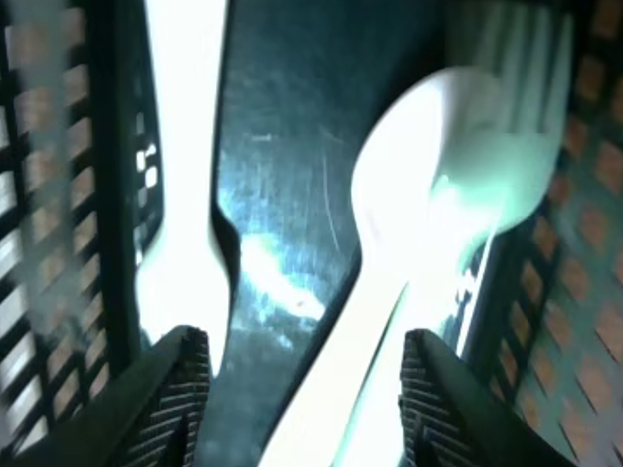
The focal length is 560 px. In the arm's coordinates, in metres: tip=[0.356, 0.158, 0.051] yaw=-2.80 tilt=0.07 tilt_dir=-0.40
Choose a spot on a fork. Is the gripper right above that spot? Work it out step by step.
Fork: at (525, 38)
Where the gripper would land: (313, 215)
Offset right in the image ≈ 0.046 m
Offset up in the image ≈ 0.048 m
Image right, in the arm's axes = (cos(yaw), sin(yaw)) = (cos(-2.80), sin(-2.80)) = (-0.942, -0.335)
Image up, in the arm's axes = (-sin(yaw), cos(yaw)) = (0.335, -0.942)
Move = offset right * image right + offset up * image up = 0.046 * (-0.942, -0.335) + 0.048 * (0.335, -0.942) = (-0.027, -0.061) m
Goal = tip + move = (0.356, 0.158) + (-0.027, -0.061) = (0.329, 0.097) m
Distance to move = sqrt((-0.027)^2 + (-0.061)^2) = 0.067 m
Lined up (within 0.02 m)? 0.067 >= 0.02, so no
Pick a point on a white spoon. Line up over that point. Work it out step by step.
White spoon: at (400, 182)
Where the gripper would land: (313, 215)
Offset right in the image ≈ 0.021 m
Offset up in the image ≈ 0.015 m
Image right, in the arm's axes = (cos(yaw), sin(yaw)) = (cos(-2.80), sin(-2.80)) = (-0.942, -0.335)
Image up, in the arm's axes = (-sin(yaw), cos(yaw)) = (0.335, -0.942)
Move = offset right * image right + offset up * image up = 0.021 * (-0.942, -0.335) + 0.015 * (0.335, -0.942) = (-0.015, -0.021) m
Goal = tip + move = (0.356, 0.158) + (-0.015, -0.021) = (0.341, 0.137) m
Distance to move = sqrt((-0.015)^2 + (-0.021)^2) = 0.026 m
Lined up before moving (within 0.02 m)? 0.026 >= 0.02, so no
